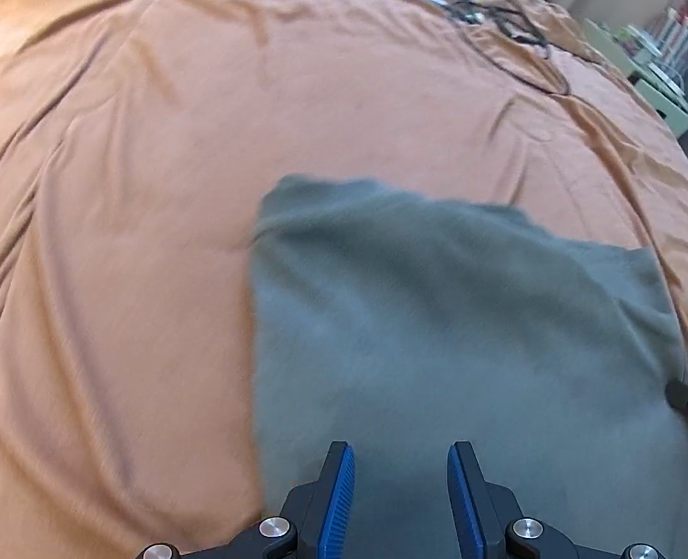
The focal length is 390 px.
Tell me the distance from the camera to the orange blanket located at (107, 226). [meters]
0.183m.

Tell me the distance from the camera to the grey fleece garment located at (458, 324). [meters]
0.170m.

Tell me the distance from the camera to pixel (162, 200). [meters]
0.198m.

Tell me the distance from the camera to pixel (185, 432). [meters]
0.140m.

